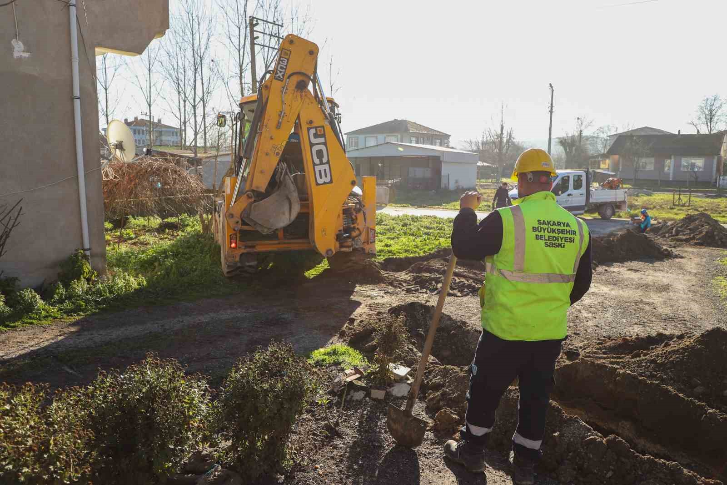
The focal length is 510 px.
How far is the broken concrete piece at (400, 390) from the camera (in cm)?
468.4
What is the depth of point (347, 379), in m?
4.816
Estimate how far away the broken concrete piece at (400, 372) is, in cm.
489.1
